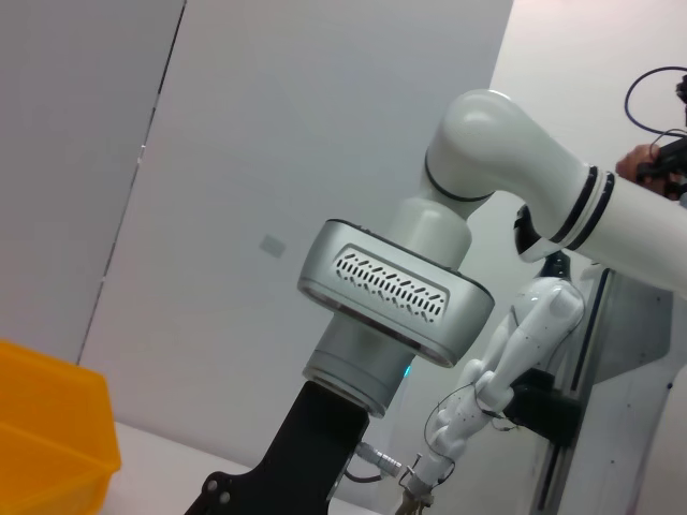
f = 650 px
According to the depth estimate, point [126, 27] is 802 mm from the camera.
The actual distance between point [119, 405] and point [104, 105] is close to 370 mm.
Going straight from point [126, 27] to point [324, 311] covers 422 mm.
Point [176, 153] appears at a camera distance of 825 mm.
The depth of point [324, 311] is 796 mm.
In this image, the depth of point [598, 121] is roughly 2347 mm.
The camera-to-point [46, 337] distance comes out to 810 mm.
